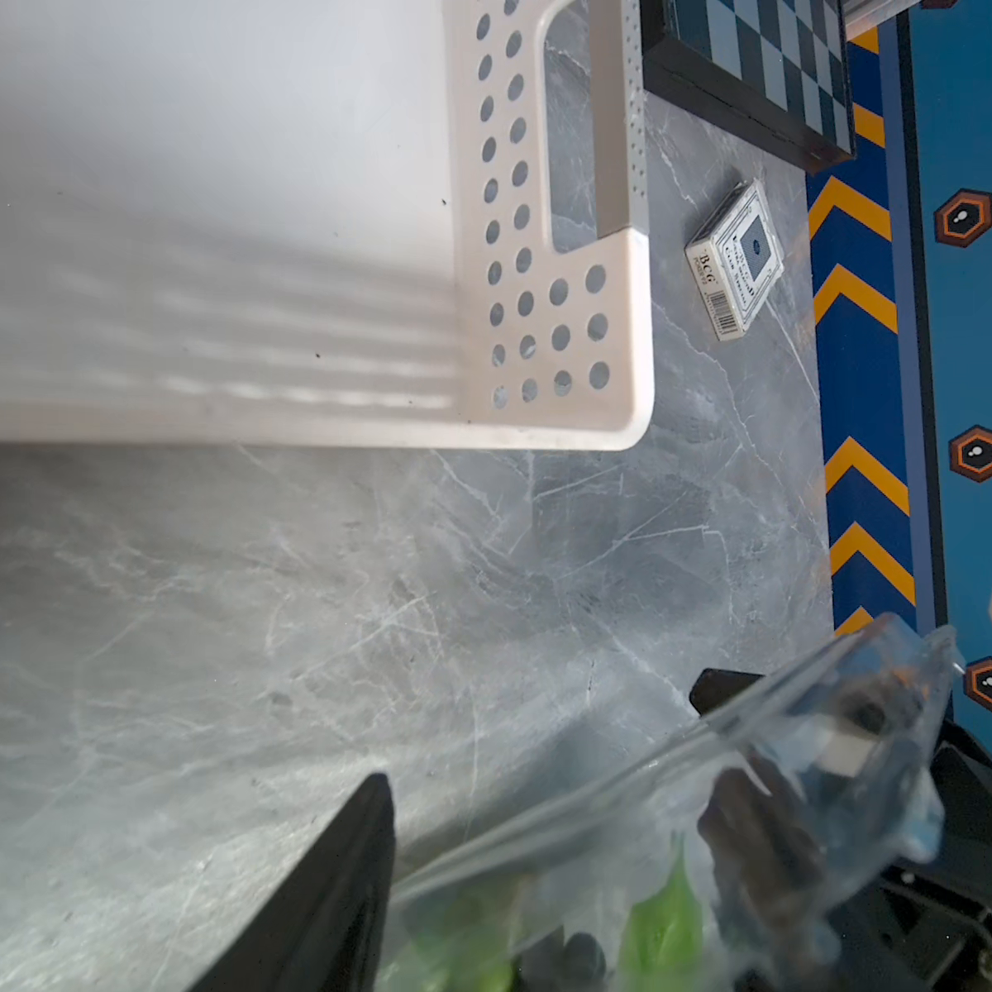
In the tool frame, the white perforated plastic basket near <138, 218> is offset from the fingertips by 113 mm left, 81 mm up and 101 mm forward.
